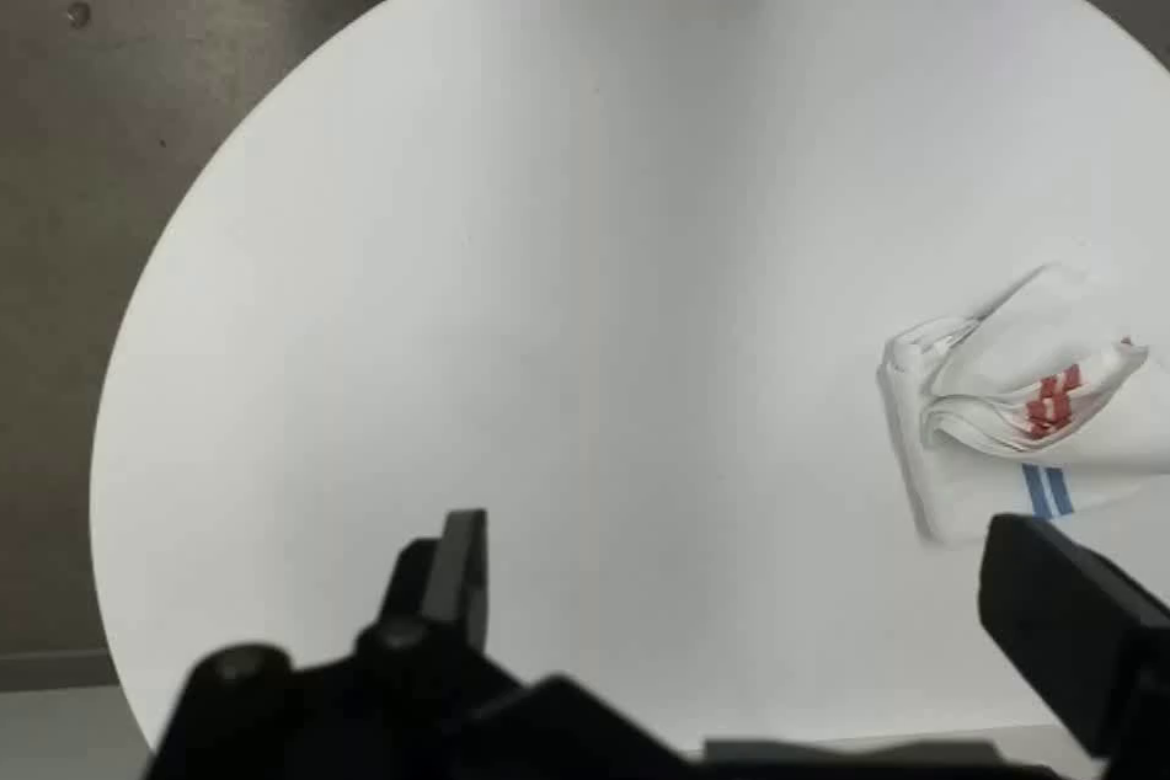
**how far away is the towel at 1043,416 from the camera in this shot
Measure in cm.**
57.4 cm.

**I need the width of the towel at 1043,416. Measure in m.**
0.171 m.

